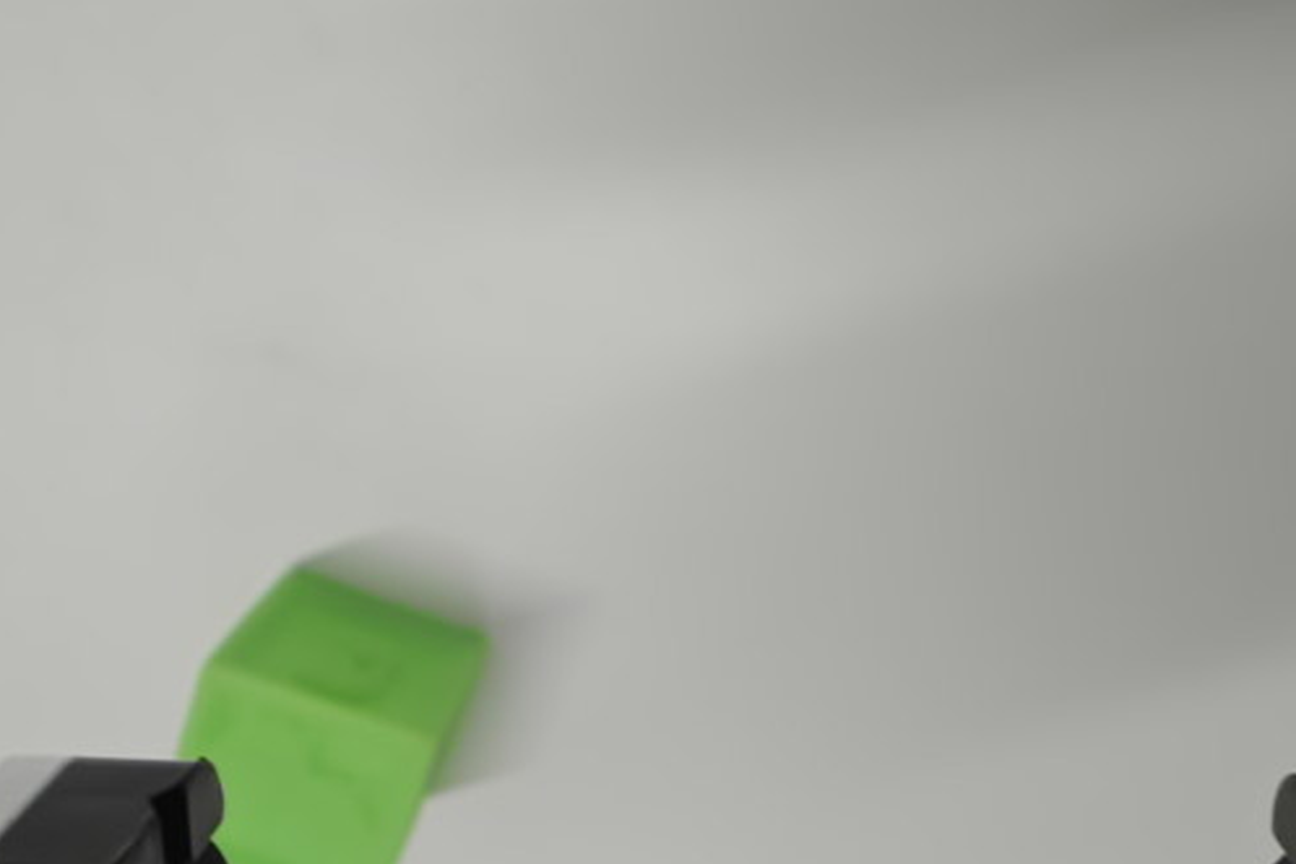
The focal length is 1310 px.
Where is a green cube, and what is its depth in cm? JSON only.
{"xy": [329, 703], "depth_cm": 30.3}
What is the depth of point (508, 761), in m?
0.364
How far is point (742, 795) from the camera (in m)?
0.365
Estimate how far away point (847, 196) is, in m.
0.314
